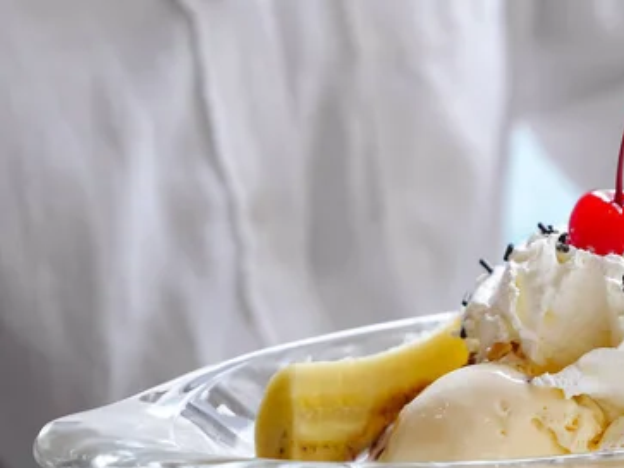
What depth does the camera see the banana split dessert located at (x=559, y=389) at?
A: 20.1 centimeters
B: 10.5 centimeters
C: 38.3 centimeters
C

Range to the vanilla ice cream scoop located at (x=492, y=420)?
A: 59.6 centimeters
B: 37.6 centimeters
B

How far away from the viewer does the swirl of whipped cream located at (x=614, y=312) sit?
A: 40.2 centimeters
B: 20.8 centimeters
C: 10.7 centimeters
A

Any idea how far the swirl of whipped cream located at (x=614, y=312) is from the vanilla ice cream scoop located at (x=492, y=420)?
A: 9.7 centimeters
B: 4.5 centimeters
B

Give me the depth of the maraschino cherry located at (x=621, y=205).
A: 149.3 centimeters
B: 79.2 centimeters
C: 42.0 centimeters
D: 281.3 centimeters
C

